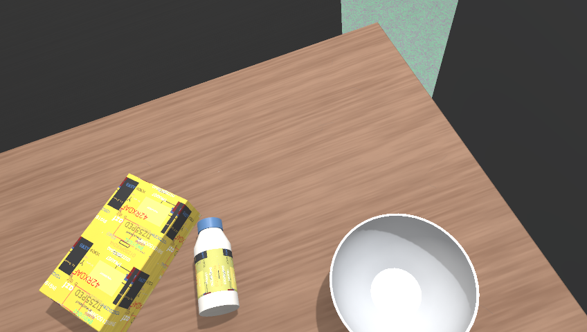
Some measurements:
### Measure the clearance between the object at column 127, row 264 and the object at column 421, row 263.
191 millimetres

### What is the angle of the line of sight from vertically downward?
31 deg

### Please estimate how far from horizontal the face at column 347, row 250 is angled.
67 deg

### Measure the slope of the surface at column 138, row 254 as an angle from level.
0 deg

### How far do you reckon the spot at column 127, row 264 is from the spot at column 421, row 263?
329 millimetres

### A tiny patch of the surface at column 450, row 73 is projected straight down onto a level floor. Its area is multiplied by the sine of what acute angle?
0 deg

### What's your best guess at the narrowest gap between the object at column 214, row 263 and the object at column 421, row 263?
107 millimetres

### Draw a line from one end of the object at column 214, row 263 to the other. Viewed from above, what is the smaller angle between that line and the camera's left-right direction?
77 deg

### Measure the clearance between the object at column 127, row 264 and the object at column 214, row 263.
16 millimetres

